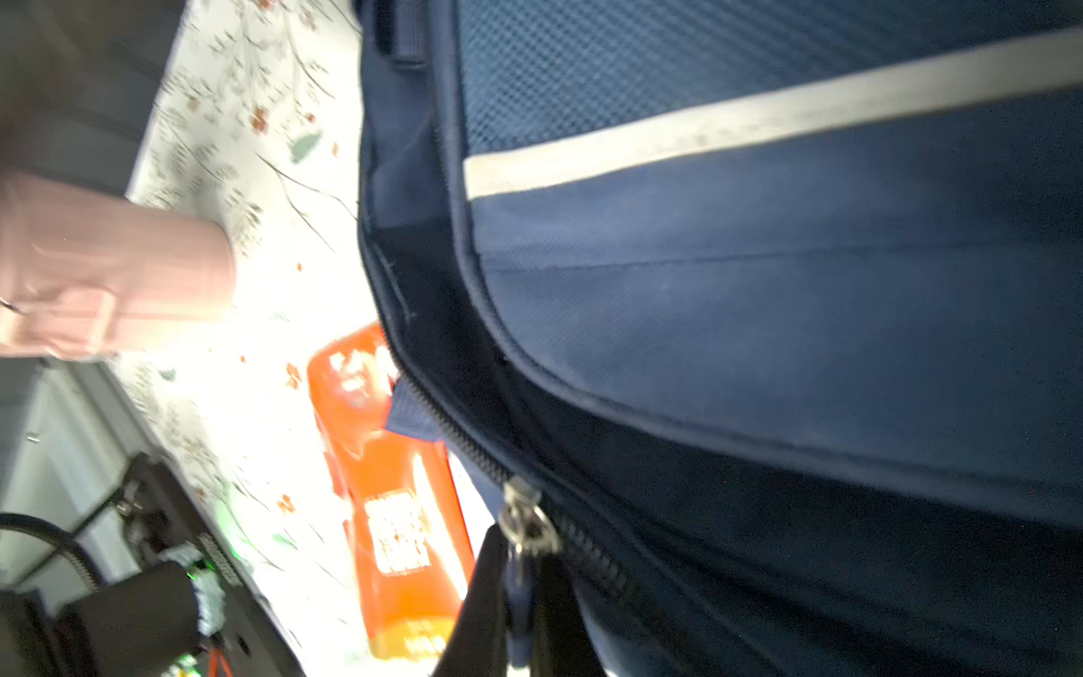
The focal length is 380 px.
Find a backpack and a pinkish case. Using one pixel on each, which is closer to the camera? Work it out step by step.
Backpack: pixel (720, 236), depth ≈ 5.8 cm
Pinkish case: pixel (118, 276), depth ≈ 20.6 cm
Depths: 5.8 < 20.6
Closer: backpack
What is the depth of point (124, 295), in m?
0.211
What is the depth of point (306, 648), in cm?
23.4
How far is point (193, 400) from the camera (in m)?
0.279
